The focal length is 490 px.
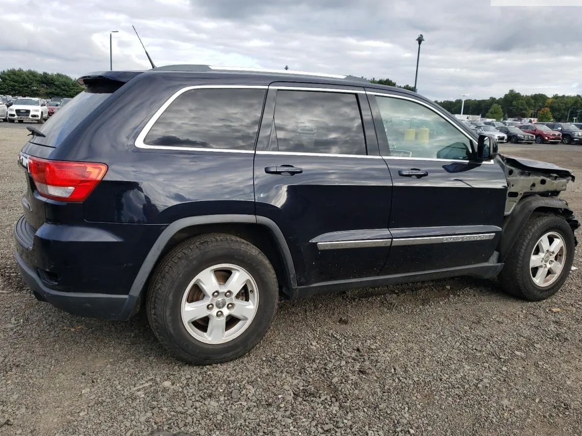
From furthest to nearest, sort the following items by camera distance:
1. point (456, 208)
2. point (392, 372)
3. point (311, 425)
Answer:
point (456, 208) → point (392, 372) → point (311, 425)

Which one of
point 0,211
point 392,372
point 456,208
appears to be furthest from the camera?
point 0,211

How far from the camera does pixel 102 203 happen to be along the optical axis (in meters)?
2.73

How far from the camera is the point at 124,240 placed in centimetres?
279

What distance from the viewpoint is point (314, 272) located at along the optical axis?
3.38 meters

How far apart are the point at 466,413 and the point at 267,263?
1.46m

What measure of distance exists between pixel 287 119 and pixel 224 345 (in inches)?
60.8

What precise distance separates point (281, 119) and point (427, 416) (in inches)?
79.9

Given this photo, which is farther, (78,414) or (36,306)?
(36,306)

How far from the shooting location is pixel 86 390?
284 centimetres

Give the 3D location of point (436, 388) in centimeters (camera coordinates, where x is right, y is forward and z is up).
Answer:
(89, 301, -105)

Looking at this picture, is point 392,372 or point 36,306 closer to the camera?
point 392,372

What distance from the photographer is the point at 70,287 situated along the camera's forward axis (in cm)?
281

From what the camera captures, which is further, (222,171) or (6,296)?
(6,296)

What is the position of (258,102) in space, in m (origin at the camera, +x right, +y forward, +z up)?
(-0.21, 3.23, 0.76)

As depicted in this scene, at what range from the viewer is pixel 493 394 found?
2970mm

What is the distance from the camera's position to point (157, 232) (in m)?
2.83

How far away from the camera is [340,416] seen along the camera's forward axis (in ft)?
8.86

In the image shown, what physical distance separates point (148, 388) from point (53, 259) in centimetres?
93

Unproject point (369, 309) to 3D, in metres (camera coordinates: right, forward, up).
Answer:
(0.66, 4.11, -0.77)

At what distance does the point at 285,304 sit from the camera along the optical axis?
4.19 metres

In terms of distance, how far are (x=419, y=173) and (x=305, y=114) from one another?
38.2 inches

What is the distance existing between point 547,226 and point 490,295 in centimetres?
80
